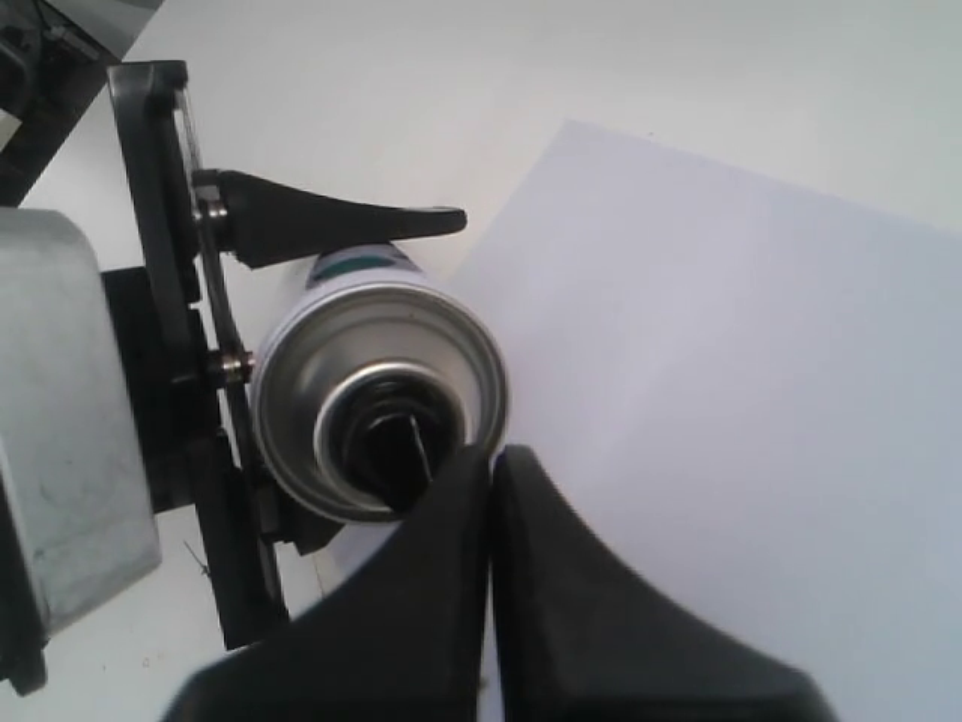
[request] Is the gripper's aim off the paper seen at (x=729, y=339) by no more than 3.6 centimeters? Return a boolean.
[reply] false
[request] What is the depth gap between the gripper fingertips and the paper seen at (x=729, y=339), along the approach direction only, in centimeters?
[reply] 11.3 centimeters
